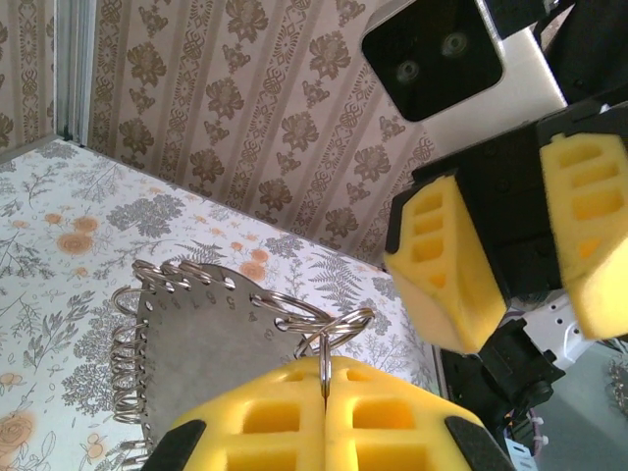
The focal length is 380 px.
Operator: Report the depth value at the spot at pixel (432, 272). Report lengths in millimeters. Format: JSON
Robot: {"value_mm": 112}
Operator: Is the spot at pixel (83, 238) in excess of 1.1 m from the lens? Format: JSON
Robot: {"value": false}
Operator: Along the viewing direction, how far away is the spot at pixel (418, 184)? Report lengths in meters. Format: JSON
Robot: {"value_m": 0.156}
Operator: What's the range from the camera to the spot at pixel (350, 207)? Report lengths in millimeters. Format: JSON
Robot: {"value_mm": 743}
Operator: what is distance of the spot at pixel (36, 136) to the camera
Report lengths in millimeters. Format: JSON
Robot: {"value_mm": 658}
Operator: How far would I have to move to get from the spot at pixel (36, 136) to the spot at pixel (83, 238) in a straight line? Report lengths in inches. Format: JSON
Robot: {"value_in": 11.6}
